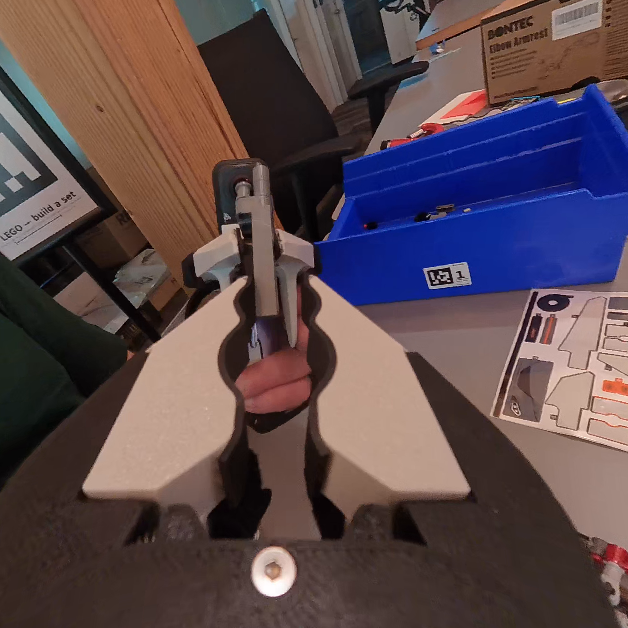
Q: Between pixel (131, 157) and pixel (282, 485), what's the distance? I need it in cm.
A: 49.9
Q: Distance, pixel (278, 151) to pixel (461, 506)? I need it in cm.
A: 112.3
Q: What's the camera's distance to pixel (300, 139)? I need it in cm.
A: 113.6
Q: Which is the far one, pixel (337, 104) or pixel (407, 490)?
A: pixel (337, 104)
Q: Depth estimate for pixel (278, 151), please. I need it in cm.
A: 106.1
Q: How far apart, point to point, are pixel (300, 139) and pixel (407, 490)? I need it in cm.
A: 121.1
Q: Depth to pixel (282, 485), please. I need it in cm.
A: 31.5
